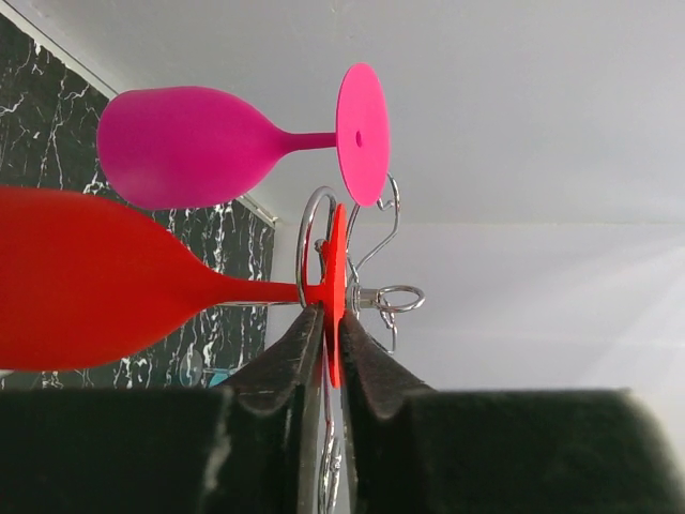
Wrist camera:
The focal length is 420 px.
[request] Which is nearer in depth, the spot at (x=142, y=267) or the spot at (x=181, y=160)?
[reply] The spot at (x=142, y=267) is the nearer one.
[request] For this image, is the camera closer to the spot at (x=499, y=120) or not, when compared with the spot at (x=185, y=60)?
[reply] No.
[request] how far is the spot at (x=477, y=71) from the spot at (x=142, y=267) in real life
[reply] It comes to 46.5 cm.
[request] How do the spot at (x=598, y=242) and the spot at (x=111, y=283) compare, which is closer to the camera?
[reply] The spot at (x=111, y=283) is closest.
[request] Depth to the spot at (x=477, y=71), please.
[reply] I'd say 47.7 cm.
